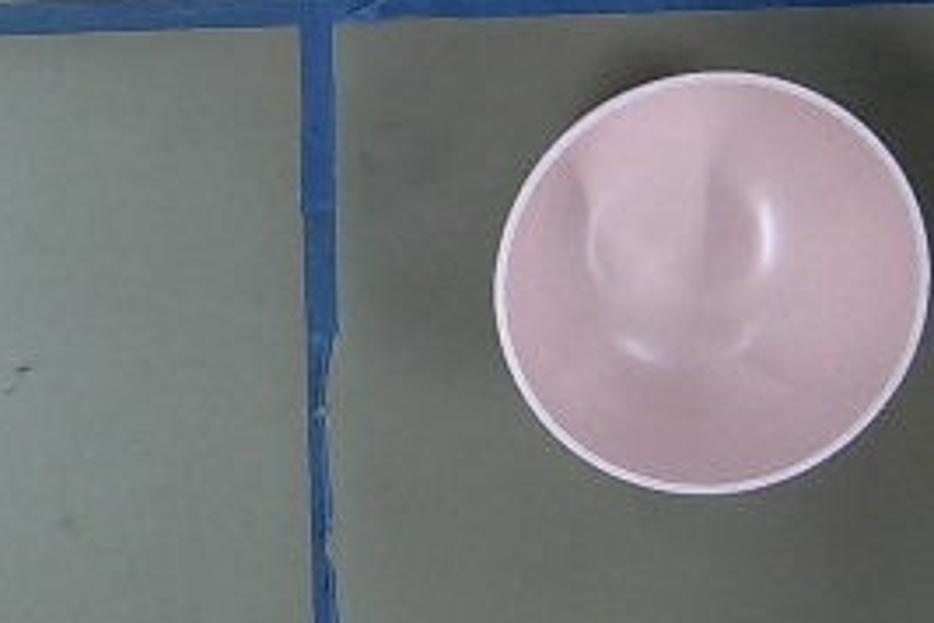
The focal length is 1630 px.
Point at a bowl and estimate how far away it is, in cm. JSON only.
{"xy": [711, 281], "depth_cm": 49.4}
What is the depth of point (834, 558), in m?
0.518
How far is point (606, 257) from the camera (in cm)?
49.2
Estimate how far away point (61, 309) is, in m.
0.496
